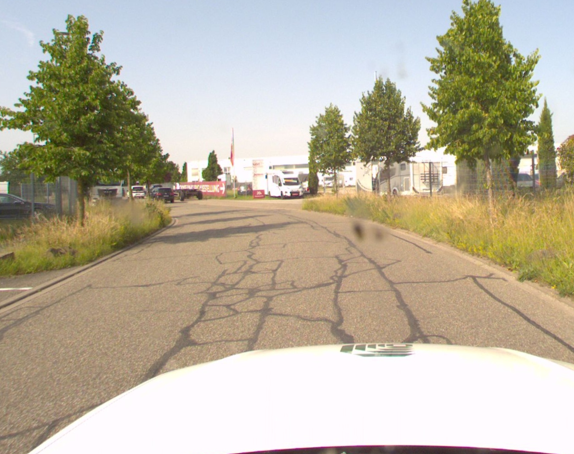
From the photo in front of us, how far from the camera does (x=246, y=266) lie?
8.27 m

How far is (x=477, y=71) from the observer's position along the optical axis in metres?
8.78

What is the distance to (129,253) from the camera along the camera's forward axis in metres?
11.3

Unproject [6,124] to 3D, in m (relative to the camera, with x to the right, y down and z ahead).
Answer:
(-6.36, -2.43, 11.57)

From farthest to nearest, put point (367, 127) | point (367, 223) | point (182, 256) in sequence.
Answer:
point (367, 127) > point (367, 223) > point (182, 256)

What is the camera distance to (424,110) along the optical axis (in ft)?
32.6

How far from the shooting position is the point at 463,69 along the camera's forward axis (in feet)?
31.0

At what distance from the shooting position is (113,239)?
1217cm

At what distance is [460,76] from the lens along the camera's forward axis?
947cm

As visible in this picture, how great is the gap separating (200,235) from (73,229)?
3.27m

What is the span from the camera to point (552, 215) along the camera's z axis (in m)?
6.89

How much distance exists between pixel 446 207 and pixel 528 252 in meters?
5.63

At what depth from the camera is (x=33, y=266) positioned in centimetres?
945

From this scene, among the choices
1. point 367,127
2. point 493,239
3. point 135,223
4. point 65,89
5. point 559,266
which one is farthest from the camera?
point 367,127

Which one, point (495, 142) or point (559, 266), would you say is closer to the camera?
point (559, 266)

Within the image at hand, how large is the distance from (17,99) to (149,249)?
183 inches

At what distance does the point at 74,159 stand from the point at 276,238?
5.31m

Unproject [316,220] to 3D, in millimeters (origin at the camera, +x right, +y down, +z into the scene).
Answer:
(1237, -265, 16744)

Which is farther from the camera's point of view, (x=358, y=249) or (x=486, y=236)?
(x=358, y=249)

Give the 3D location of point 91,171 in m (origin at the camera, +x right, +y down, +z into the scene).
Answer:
(-4.51, -1.38, 11.63)

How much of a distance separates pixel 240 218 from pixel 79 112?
30.9 ft

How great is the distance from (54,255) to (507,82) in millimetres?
10058

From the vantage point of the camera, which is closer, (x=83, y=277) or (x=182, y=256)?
(x=83, y=277)
